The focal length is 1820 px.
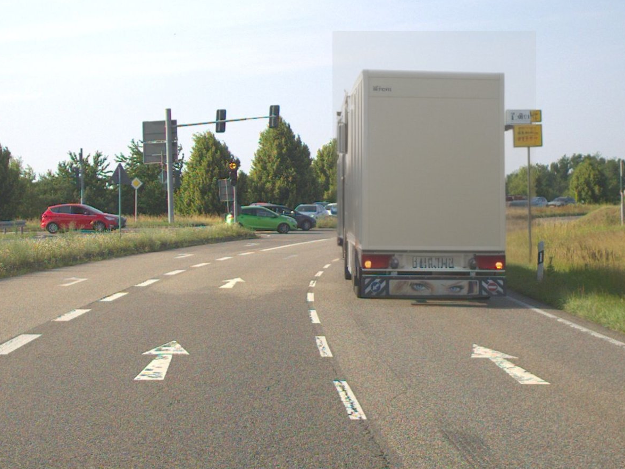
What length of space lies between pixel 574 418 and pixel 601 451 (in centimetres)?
181

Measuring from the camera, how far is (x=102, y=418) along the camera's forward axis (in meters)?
13.5

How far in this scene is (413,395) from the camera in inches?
601

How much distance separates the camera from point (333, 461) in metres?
11.2

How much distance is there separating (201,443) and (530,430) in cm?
248

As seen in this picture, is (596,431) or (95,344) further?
(95,344)

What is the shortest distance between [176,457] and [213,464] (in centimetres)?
41

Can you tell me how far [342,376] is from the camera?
55.7 ft

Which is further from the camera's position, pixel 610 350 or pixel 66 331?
pixel 66 331

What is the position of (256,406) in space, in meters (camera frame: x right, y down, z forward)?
(-0.44, 1.34, 14.35)

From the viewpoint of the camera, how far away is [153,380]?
16463mm

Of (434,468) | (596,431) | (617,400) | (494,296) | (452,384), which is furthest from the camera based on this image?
(494,296)

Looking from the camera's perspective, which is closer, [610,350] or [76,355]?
[76,355]

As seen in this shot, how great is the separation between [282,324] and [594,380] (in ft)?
26.7

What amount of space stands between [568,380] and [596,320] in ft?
30.7

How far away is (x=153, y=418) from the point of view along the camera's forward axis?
44.2 ft

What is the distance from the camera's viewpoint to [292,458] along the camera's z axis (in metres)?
11.3

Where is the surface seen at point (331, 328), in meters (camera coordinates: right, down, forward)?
(0.24, 1.21, 23.68)

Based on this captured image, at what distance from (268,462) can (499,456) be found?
1518 mm

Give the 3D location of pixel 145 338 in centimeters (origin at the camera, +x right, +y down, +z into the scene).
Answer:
(-199, 123, 2168)

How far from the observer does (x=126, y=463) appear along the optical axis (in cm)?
1103

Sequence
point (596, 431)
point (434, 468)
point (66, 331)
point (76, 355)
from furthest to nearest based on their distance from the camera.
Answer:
1. point (66, 331)
2. point (76, 355)
3. point (596, 431)
4. point (434, 468)

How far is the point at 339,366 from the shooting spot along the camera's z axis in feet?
59.4
